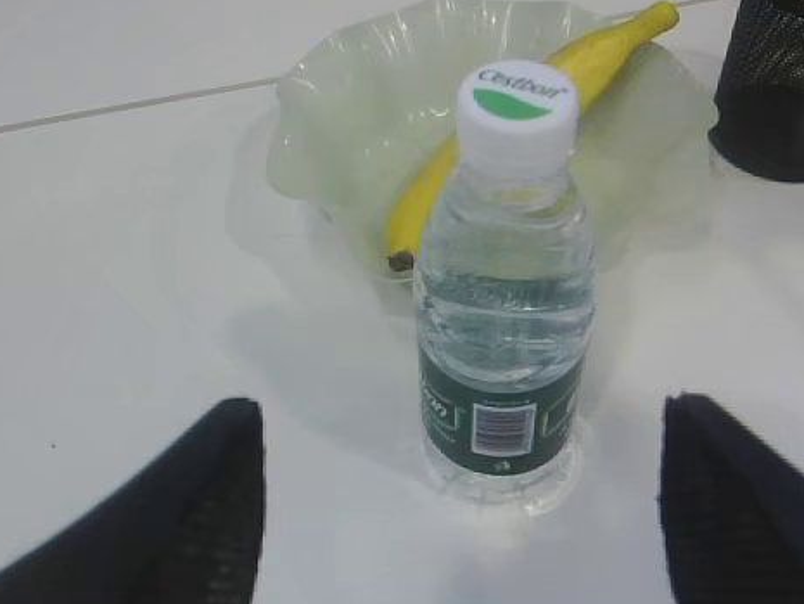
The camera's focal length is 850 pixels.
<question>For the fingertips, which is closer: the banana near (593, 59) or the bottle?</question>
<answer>bottle</answer>
